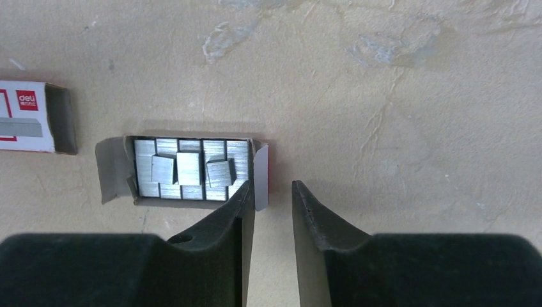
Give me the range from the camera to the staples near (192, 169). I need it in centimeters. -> about 15.4cm
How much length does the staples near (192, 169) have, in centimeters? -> about 1.9cm
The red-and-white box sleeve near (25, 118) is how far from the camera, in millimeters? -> about 142mm
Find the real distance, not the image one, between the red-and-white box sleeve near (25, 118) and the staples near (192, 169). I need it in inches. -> about 3.5in
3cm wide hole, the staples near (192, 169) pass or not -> yes
